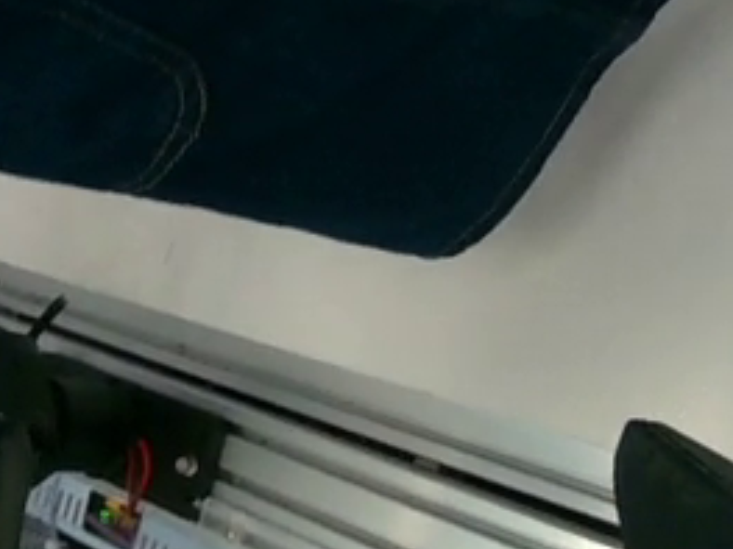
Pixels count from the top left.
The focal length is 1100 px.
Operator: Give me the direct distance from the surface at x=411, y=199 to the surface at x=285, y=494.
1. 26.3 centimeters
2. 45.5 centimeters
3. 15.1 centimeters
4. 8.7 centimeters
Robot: 1
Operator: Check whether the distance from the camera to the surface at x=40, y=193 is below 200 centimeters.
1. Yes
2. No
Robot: 1
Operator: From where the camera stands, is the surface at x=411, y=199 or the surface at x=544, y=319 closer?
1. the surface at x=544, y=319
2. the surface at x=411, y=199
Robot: 2
